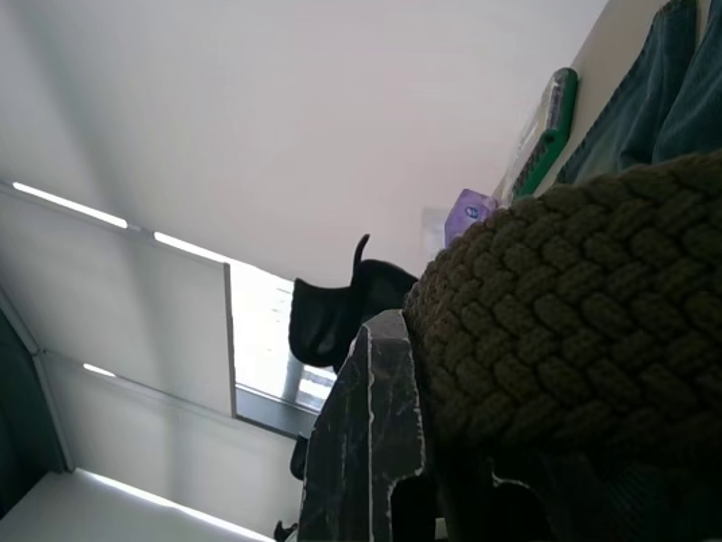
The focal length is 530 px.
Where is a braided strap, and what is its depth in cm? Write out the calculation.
Pixel: (624, 316)
Endpoints: (610, 177), (610, 453)
Apparent span = 453 − 177 = 276 px
True span ≈ 3.4 cm
Depth = focal length × true span ÷ apparent span = 530 × 3.4 ÷ 276 = 6.5 cm
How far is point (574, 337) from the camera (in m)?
0.061
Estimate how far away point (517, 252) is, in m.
0.068
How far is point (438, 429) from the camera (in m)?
0.064
